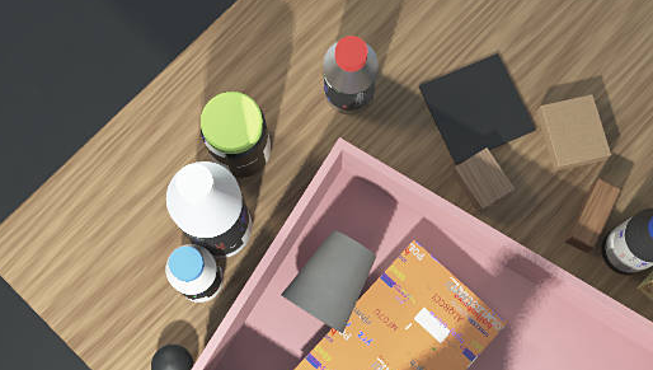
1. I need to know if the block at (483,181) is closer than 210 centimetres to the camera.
Yes.
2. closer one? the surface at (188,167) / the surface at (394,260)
The surface at (188,167).
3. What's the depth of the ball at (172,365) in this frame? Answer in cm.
89.8 centimetres.
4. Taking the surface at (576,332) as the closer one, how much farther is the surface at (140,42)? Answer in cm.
89.6 centimetres.
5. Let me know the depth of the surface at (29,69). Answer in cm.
182.4 centimetres.
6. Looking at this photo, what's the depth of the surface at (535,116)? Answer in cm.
99.4 centimetres.
